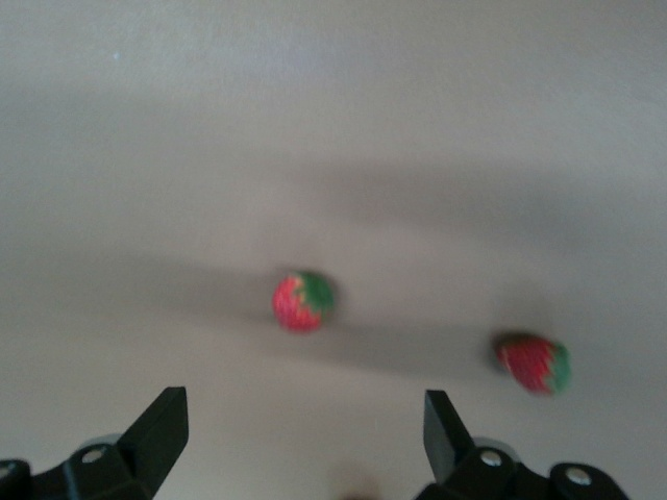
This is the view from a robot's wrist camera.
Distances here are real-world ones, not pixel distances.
Query: If I drew a straight line from pixel 339,390 to pixel 560,89, how long would it be? A rough figure will do.
Result: 20 centimeters.
Query: How much distance separates the camera from pixel 560,89? A rough figure will do.
Result: 19 centimeters.
Query: I'd like to know how much farther pixel 13,195 is than pixel 95,478 from where the camera is. A rough figure will do.
Result: 12 centimeters.
Query: Which one is farther, camera-wise: pixel 339,390 or pixel 137,68?
Result: Pixel 339,390.
Query: How far is pixel 376,333 from me, looking through this camera? A rough figure will do.
Result: 24 centimeters.
Query: please estimate depth for pixel 508,304
A rough figure will do.
Result: 23 centimeters.
